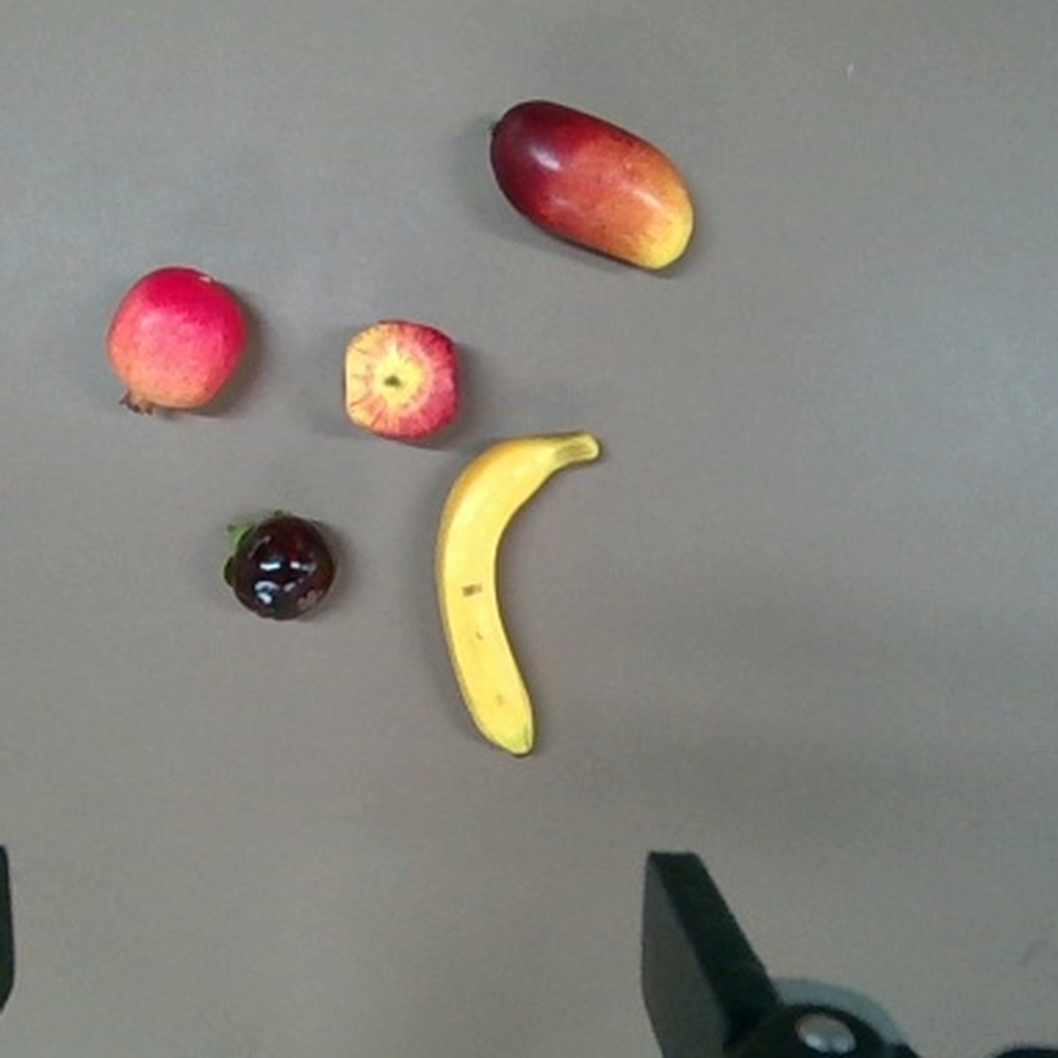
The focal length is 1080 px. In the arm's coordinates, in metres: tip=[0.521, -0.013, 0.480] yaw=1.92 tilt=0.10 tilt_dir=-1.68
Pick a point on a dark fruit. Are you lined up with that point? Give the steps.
Dark fruit: at (283, 560)
Spot straight below the gripper: (450, 577)
Gap right in the image: about -0.093 m
Gap up in the image: about 0.010 m
Image right, in the arm's axes = (cos(yaw), sin(yaw)) = (cos(1.92), sin(1.92)) = (-0.342, 0.940)
Image up, in the arm's axes = (-sin(yaw), cos(yaw)) = (-0.940, -0.342)
Move = gap right * image right + gap up * image up = -0.093 * (-0.342, 0.940) + 0.010 * (-0.940, -0.342) = (0.022, -0.091) m
New position = tip + move = (0.521, -0.013) + (0.022, -0.091) = (0.543, -0.104) m
Distance to move = sqrt(0.022^2 + (-0.091)^2) = 0.094 m
Lined up (within 0.02 m)? 0.094 >= 0.02, so no
